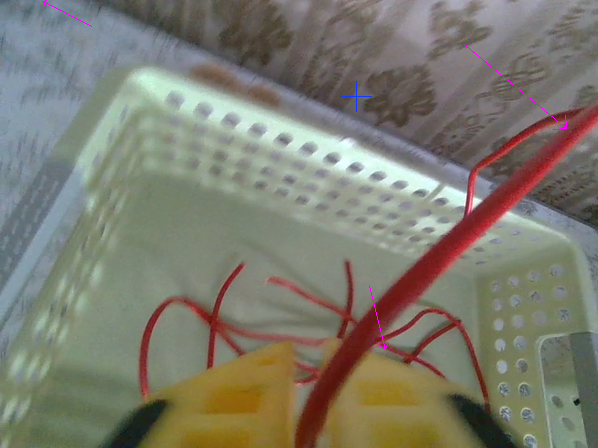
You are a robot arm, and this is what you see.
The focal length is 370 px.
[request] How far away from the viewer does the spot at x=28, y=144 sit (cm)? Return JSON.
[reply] {"result_cm": 22.0}
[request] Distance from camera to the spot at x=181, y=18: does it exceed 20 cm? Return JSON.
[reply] {"result": true}
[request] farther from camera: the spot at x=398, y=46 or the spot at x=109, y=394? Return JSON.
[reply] {"result": "spot at x=398, y=46"}
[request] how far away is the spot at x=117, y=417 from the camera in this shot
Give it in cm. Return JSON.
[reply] {"result_cm": 18.0}
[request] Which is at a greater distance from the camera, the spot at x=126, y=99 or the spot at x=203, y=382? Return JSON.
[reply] {"result": "spot at x=126, y=99"}
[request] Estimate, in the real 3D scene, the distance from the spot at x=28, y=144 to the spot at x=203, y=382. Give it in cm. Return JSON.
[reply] {"result_cm": 22.5}
